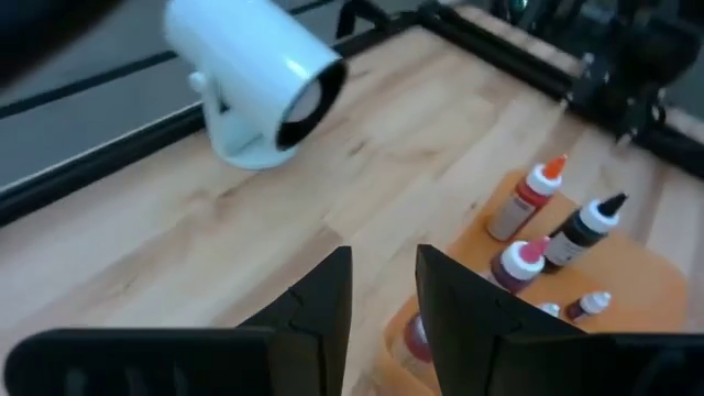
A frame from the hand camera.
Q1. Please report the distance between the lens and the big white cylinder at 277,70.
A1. 0.296m.

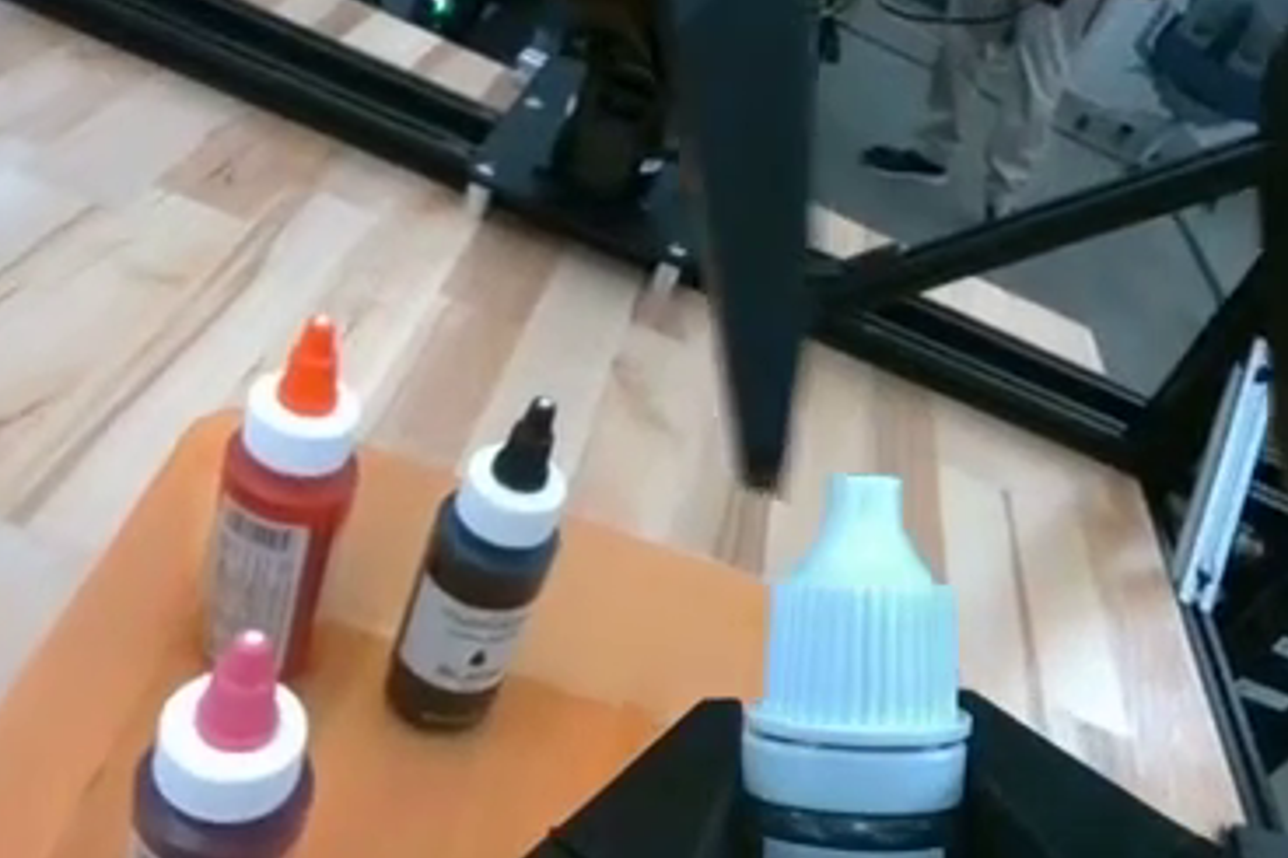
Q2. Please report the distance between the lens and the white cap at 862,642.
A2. 0.087m.

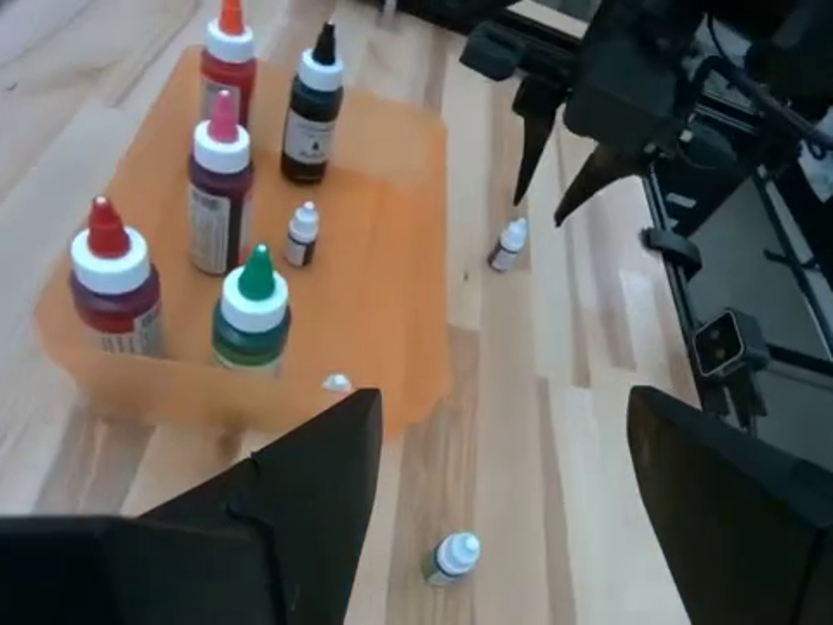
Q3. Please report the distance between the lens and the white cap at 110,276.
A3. 0.226m.

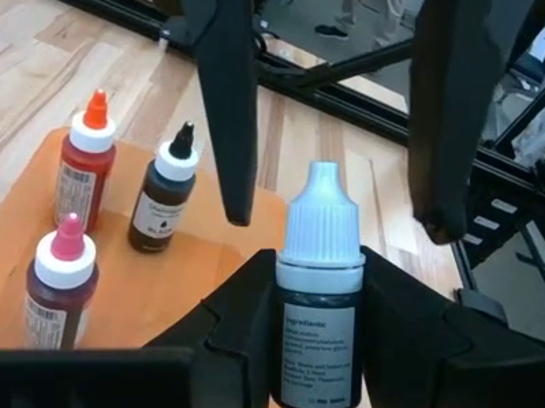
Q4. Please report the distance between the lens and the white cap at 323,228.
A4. 0.087m.

